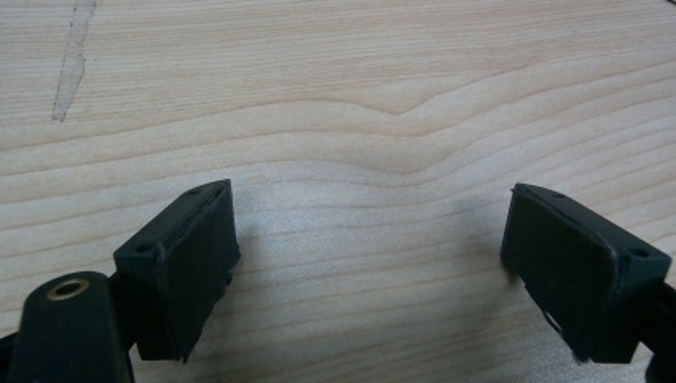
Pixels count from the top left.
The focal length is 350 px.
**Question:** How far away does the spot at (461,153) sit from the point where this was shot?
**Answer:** 119 millimetres

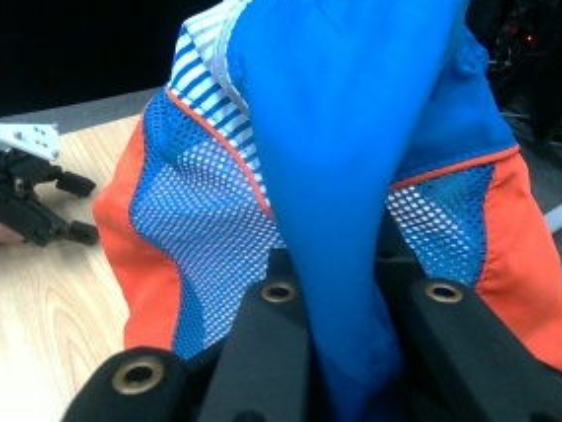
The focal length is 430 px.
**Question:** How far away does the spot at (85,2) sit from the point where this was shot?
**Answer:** 1409 millimetres

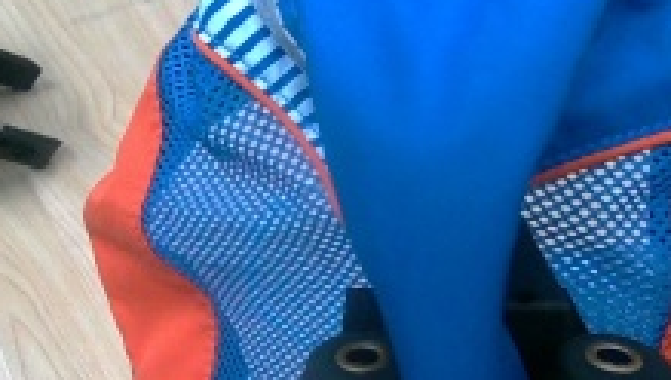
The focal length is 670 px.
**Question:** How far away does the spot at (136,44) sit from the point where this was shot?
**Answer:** 560 millimetres

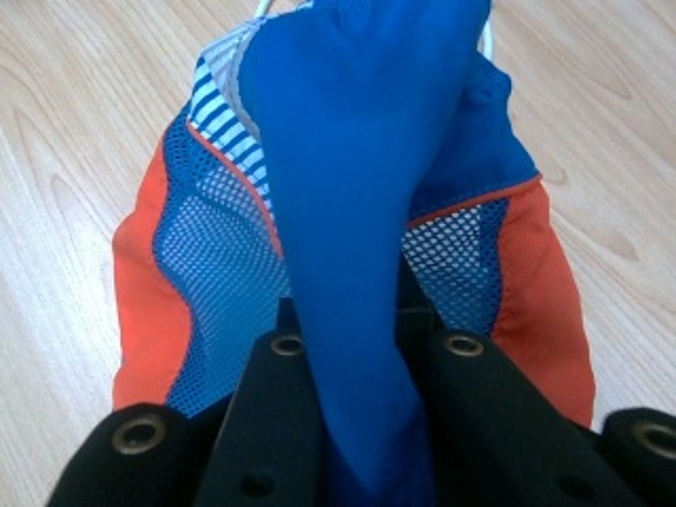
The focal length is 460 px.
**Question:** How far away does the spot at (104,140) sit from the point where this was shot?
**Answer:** 246 millimetres

